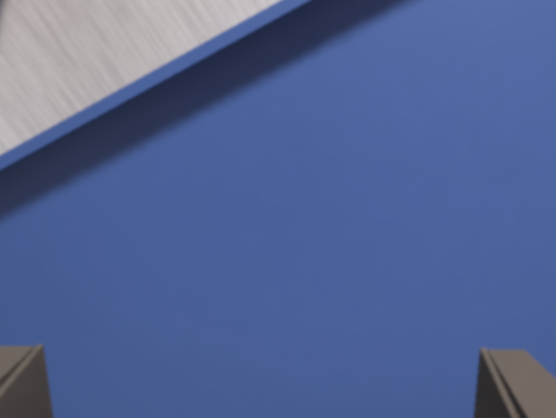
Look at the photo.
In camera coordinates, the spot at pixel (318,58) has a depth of 6.9 in.
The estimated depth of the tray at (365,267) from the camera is 7.3 in.
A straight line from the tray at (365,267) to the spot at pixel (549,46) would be 2.9 in long.
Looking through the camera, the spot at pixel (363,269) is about 7.3 in away.
